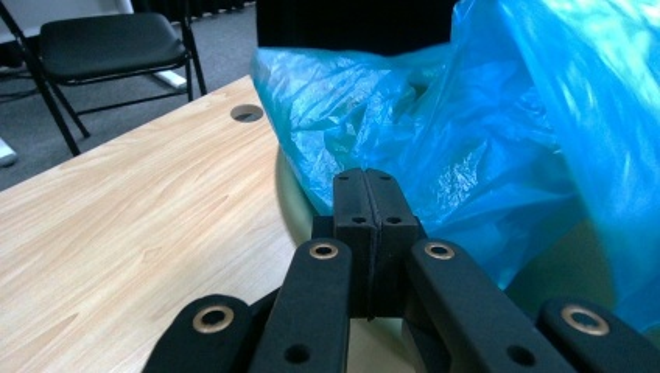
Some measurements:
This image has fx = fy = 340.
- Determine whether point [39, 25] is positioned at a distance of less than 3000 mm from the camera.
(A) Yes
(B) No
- A
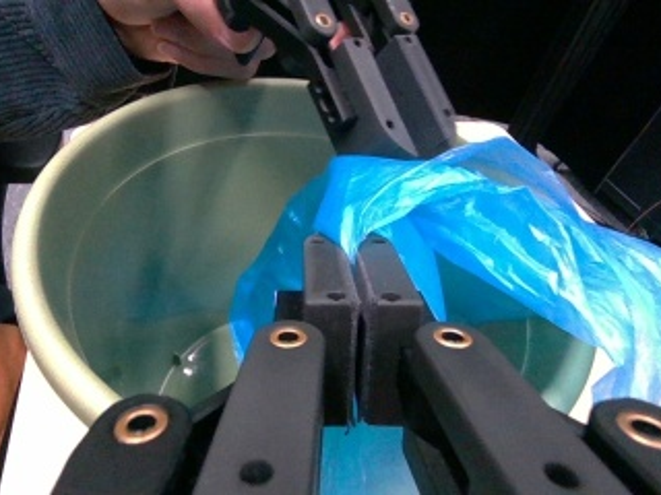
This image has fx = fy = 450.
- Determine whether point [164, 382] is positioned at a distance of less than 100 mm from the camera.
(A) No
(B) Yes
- A
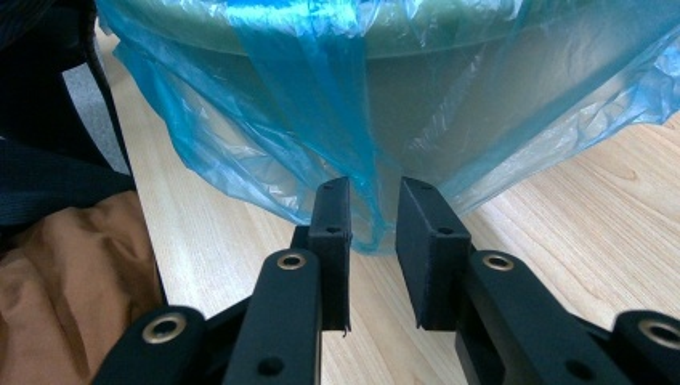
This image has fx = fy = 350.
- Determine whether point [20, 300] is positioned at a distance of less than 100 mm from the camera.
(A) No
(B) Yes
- A
